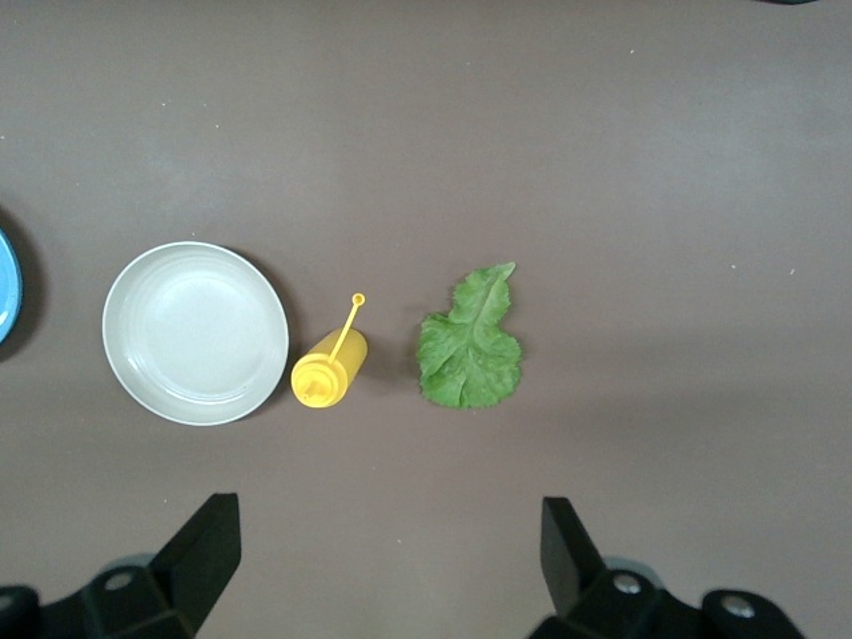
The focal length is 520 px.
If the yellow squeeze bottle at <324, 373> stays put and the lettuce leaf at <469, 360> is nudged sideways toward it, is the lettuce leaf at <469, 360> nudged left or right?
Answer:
left
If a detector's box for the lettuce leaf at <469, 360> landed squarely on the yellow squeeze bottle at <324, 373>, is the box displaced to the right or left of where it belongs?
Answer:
left
